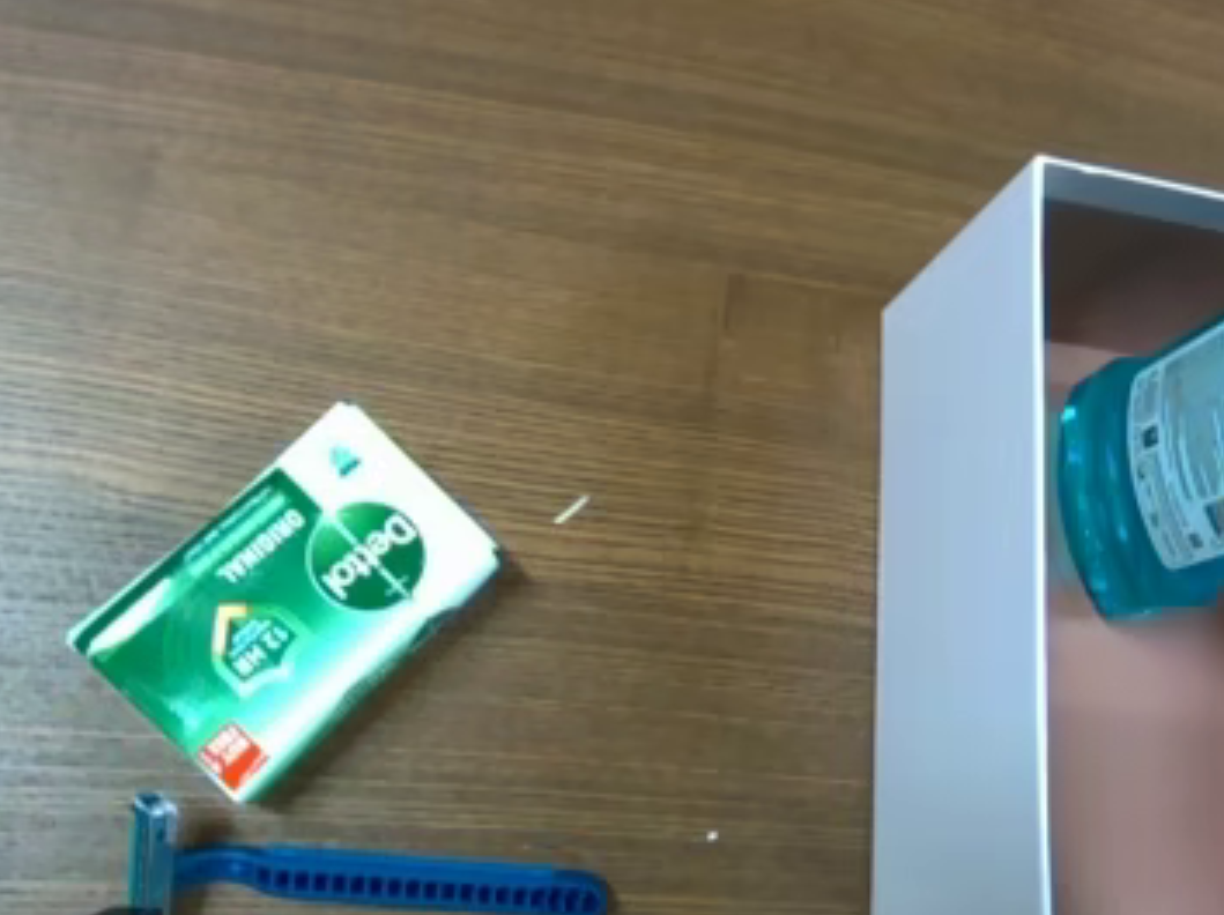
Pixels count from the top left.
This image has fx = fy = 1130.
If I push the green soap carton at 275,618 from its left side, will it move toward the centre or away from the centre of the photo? toward the centre
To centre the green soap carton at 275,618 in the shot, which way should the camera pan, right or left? left
